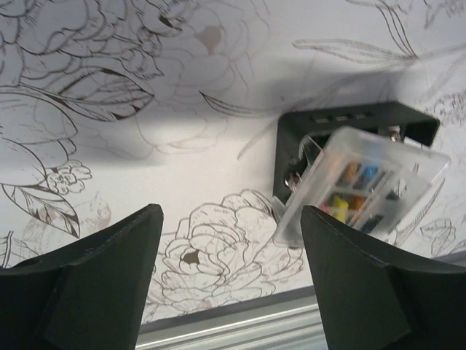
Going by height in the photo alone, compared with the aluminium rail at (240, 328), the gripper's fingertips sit higher.
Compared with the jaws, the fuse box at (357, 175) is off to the right.
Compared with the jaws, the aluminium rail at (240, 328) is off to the right.
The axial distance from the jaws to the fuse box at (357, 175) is 0.019 metres.
